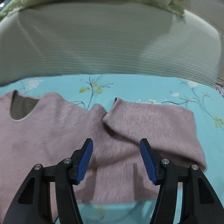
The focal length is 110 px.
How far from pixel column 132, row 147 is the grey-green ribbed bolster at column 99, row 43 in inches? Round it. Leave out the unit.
7
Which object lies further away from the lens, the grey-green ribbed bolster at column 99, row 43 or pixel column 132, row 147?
grey-green ribbed bolster at column 99, row 43
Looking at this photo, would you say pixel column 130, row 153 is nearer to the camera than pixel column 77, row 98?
Yes.
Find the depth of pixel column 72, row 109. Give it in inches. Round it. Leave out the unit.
7
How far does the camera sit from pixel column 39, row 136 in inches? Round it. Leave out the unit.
5
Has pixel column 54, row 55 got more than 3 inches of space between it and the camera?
Yes.
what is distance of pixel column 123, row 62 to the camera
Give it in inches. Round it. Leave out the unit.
8
